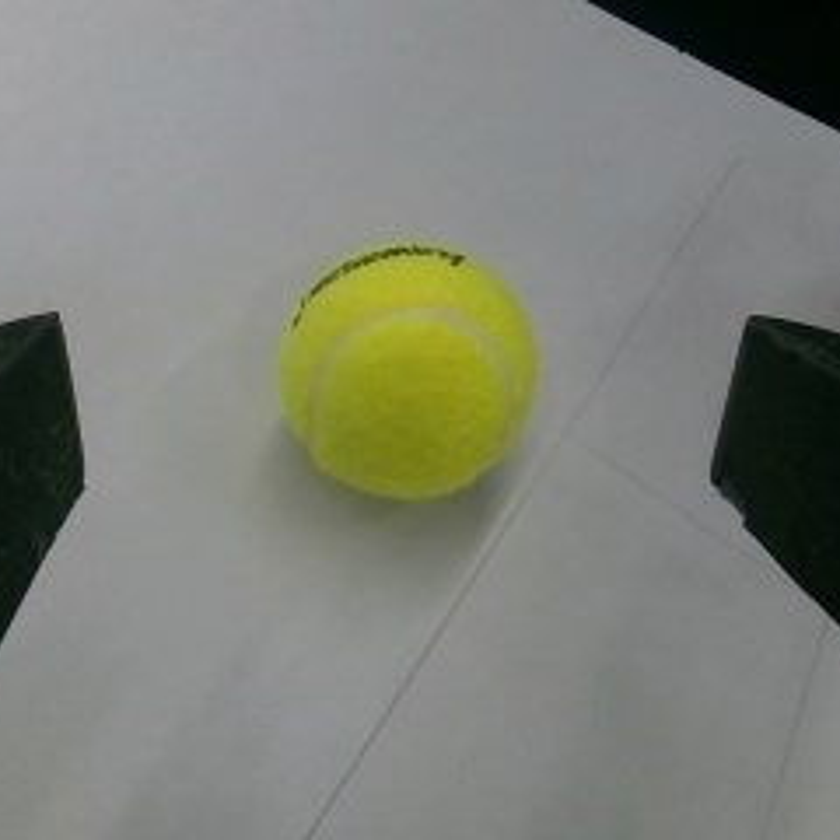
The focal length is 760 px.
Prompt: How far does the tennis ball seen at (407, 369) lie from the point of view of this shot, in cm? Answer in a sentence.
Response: From where the picture was taken, the tennis ball seen at (407, 369) is about 17.0 cm away.

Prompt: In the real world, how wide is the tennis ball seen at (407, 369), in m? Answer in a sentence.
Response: A gripper closing on the tennis ball seen at (407, 369) needs an opening of about 0.063 m.

